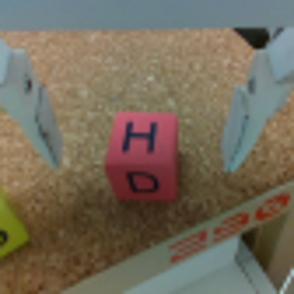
1. What's the distance to the yellow-green block @ (x=12, y=232) from the camera position? A rough figure will do.
187 mm
2. In this image, is the pink block @ (x=141, y=162) narrower than 50 mm? True or false?
True
3. Tell me the distance between the camera and the pink block @ (x=141, y=162). A rough figure will do.
181 mm
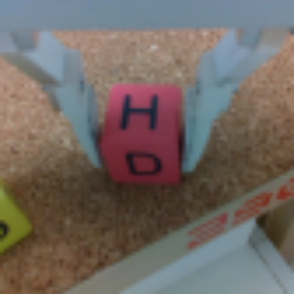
4. What's the distance to the yellow-green block @ (x=15, y=225) from the camera position? A rough figure will do.
167 mm
5. Tell me the distance between the camera and the pink block @ (x=141, y=141). A rough figure will do.
165 mm
